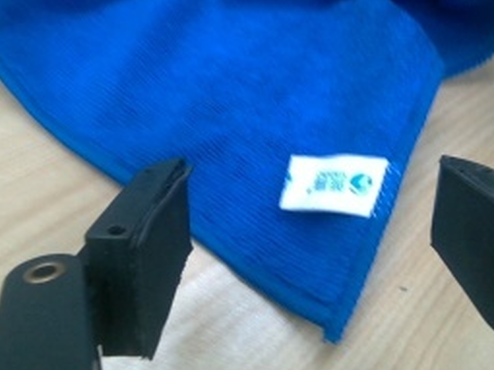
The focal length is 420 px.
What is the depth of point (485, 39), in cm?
20.3
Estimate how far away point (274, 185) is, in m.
0.162
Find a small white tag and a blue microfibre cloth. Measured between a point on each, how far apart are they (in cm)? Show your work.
Small white tag: at (332, 183), depth ~ 14.2 cm
Blue microfibre cloth: at (231, 49), depth ~ 20.1 cm
Difference across the image ~ 7.3 cm
Depth difference = 20.1 - 14.2 = 5.9 cm
Straight-line distance = sqrt(difference across the image**2 + depth difference**2) = sqrt(7.3**2 + 5.9**2) = 9.4 cm
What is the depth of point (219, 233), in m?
0.149
